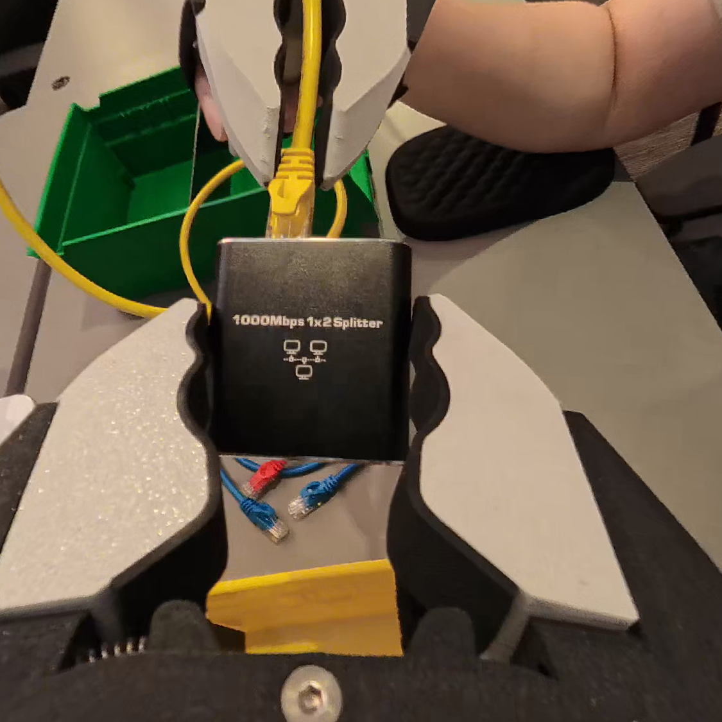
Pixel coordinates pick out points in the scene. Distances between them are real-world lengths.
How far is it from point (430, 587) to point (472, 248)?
39.7cm

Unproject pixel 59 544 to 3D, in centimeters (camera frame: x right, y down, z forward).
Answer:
(-4.0, 2.4, 6.5)

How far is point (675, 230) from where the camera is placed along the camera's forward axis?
1.082m

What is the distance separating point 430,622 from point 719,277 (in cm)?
56.1

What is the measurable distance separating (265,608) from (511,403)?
249 mm

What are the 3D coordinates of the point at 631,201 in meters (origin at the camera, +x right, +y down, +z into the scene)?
(0.212, -0.128, 0.427)

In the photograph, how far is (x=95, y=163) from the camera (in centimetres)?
52.2

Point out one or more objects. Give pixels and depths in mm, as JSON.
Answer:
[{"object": "green bin", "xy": [102, 201], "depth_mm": 521}, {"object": "grey tabletop", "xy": [569, 321], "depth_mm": 394}, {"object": "black switch", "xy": [310, 348], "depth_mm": 126}, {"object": "plug", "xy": [290, 196], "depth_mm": 141}]

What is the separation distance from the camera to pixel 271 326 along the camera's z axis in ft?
0.417

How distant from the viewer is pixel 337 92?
0.147 m

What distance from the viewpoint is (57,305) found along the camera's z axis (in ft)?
1.722

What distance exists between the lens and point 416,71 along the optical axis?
34.5 centimetres

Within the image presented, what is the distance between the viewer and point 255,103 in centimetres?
14.3

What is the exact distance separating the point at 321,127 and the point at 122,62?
85.5 centimetres

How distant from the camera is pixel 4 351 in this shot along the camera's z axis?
1.678ft
